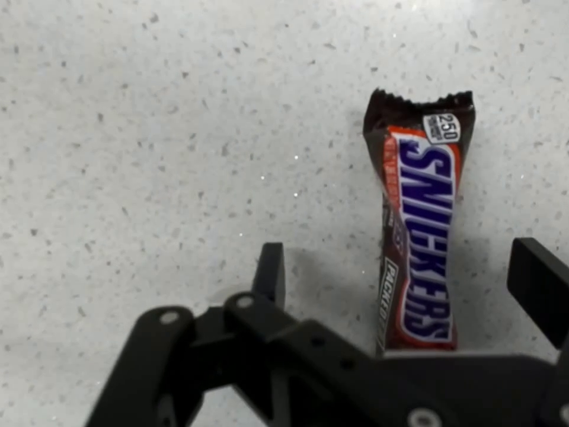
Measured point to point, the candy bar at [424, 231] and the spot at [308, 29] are 8.3cm apart.
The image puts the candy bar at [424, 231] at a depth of 14.0cm.
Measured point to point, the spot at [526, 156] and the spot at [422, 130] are 5.7cm apart.
